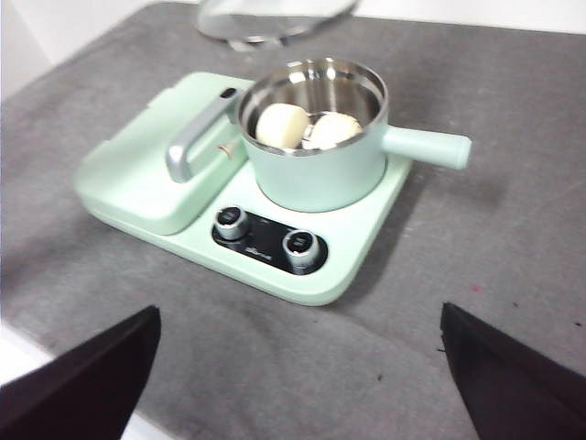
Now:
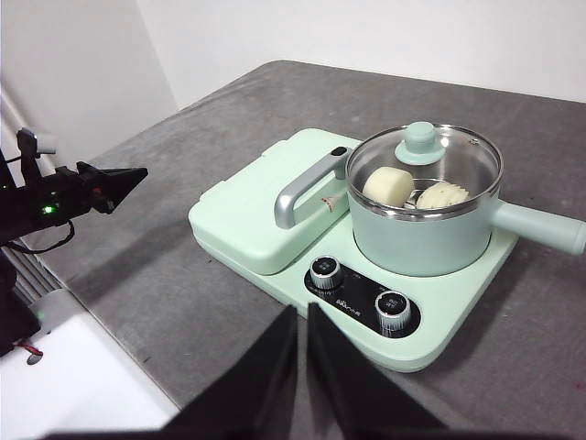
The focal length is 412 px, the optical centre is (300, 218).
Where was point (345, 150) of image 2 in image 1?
[235, 92]
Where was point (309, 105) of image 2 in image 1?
[199, 50]
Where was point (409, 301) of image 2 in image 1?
[316, 236]
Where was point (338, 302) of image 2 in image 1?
[248, 249]
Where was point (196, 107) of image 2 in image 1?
[69, 63]
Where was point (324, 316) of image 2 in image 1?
on the gripper
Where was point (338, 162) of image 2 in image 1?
[229, 105]
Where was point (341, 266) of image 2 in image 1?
[246, 213]
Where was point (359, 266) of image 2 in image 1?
[264, 210]
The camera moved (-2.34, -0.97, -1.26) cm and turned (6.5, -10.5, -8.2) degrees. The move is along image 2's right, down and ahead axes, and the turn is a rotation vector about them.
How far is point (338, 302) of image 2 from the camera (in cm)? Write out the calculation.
Match in image 1: (248, 249)
Lens distortion: small
Without the rotation = (248, 249) rotated by (-6.5, 10.5, 8.2) degrees = (316, 294)
Shift in x = 316 - 338 = -22 px
Pixels from centre = 316 - 300 = 16 px
Depth = (focal length × move right - pixels from centre × move ahead) / shift = (412 × (-2.34) - 16 × (-1.26)) / (-22) = (-964.08 - (-20.16)) / (-22) = -943.92 / (-22) = 42.9 cm
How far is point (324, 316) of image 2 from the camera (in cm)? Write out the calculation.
Match in image 1: it moves with the camera, so can't triangulate
Estimated depth ≈ 11.1 cm
